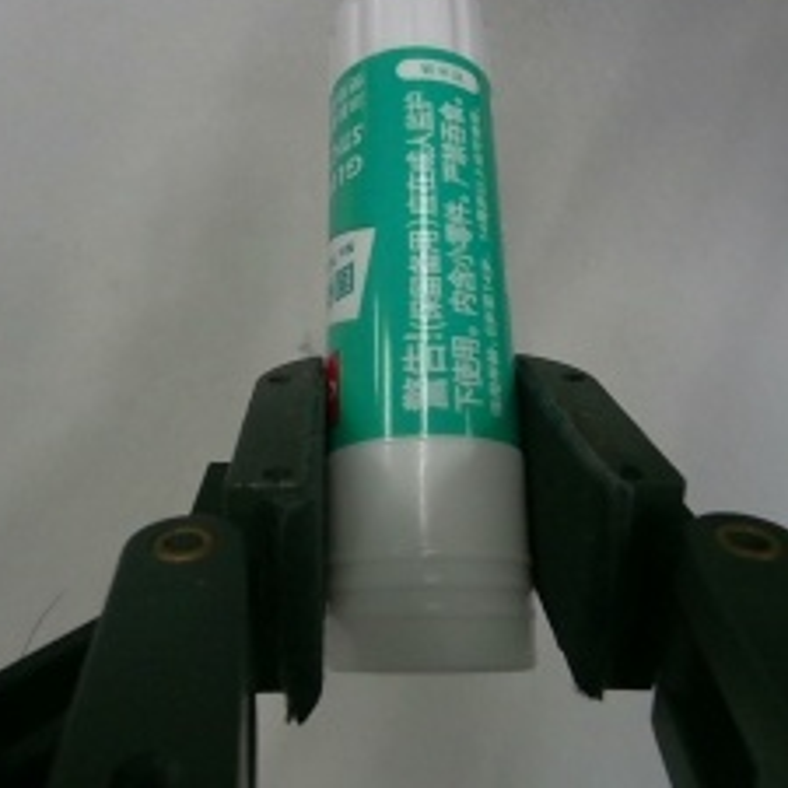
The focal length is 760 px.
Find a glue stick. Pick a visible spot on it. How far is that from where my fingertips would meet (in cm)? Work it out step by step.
Where the fingertips would meet: at (426, 411), depth ≈ 11.2 cm
Glue stick: at (432, 586), depth ≈ 7.3 cm
Ahead = object depth - fingertip depth = 7.3 - 11.2 = -3.9 cm
Right of the fingertips ≈ -0.3 cm
Down from the fingertips ≈ 1.4 cm
Distance = √(ahead² + right² + down²) = √((-3.9)² + (-0.3)² + 1.4²) = 4.2 cm
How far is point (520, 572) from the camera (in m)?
0.08
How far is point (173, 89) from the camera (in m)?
0.18
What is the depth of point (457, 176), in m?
0.09
